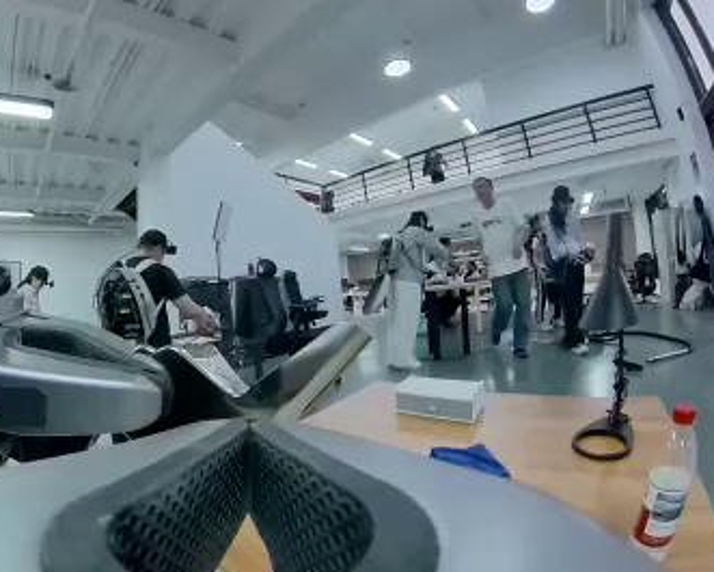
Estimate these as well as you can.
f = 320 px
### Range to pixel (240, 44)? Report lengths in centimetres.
approximately 180.4 cm

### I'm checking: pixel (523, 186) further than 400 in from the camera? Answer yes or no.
no

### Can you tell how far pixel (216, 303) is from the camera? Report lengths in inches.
approximately 129.7 in

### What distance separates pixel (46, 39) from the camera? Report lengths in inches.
approximately 45.4 in

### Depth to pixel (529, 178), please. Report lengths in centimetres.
approximately 547.7 cm

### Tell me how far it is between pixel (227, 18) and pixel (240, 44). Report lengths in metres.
approximately 0.204 m

